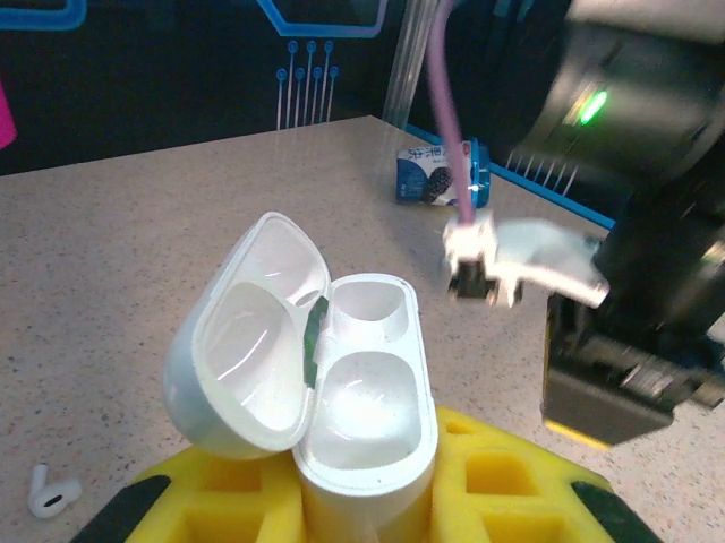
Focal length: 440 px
Check whether the distance from the camera to the table at <137, 250> exceeds 0.3 metres. True or false?
True.
Check whether the distance from the camera to the case at <369, 419> exceeds 0.09 metres. True or false?
False.
Check whether the distance from the camera to the point at <424, 257> exceeds 0.2 metres. True or false?
True.
Check whether the distance from the camera to the point at <337, 79> exceeds 0.6 metres. True or false?
True.
Check whether the distance from the camera to the lid at <244, 351> exceeds 0.12 metres. True or false?
False.
Check whether the distance from the camera to the point at <614, 179> exceeds 0.27 metres. True or false?
False.
